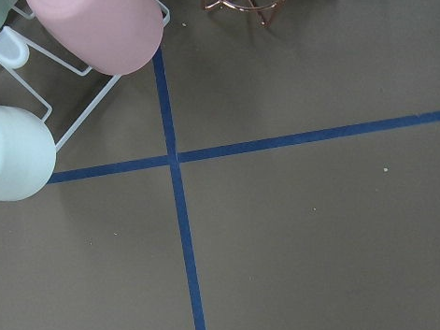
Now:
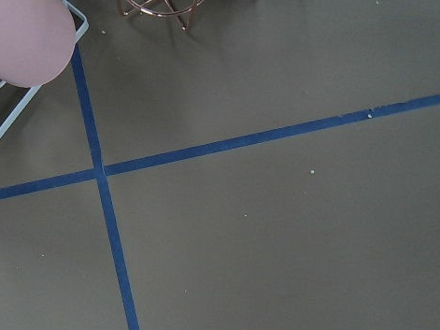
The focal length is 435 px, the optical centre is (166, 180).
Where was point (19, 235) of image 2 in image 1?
[94, 213]
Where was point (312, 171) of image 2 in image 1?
[385, 169]
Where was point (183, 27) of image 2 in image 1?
[262, 22]
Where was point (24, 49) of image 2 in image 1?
[120, 39]
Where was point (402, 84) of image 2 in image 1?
out of view
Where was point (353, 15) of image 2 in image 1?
[437, 13]
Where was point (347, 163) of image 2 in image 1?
[421, 163]
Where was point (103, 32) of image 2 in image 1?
[183, 24]
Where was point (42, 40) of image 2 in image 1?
[136, 31]
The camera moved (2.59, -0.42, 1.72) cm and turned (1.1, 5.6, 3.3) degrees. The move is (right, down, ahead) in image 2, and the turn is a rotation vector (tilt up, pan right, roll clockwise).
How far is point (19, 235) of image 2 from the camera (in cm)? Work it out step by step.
In image 1: (94, 213)
Lens distortion: small
Without the rotation = (94, 213) rotated by (-1.1, -5.6, -3.3) degrees = (52, 228)
Parallax in x = 52 − 19 = 33 px
Pixels from centre = 52 − 166 = -114 px
Depth = (focal length × move right − pixels from centre × move ahead) / parallax = (435 × 2.59 − (-114) × 1.72) / 33 = (1126.65 − (-196.08)) / 33 = 1322.73 / 33 = 40.1 cm
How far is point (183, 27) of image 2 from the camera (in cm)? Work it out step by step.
In image 1: (262, 22)
Lens distortion: small
Without the rotation = (262, 22) rotated by (-1.1, -5.6, -3.3) degrees = (209, 30)
Parallax in x = 209 − 183 = 26 px
Pixels from centre = 209 − 166 = 43 px
Depth = (focal length × move right − pixels from centre × move ahead) / parallax = (435 × 2.59 − 43 × 1.72) / 26 = (1126.65 − 73.96) / 26 = 1052.69 / 26 = 40.5 cm
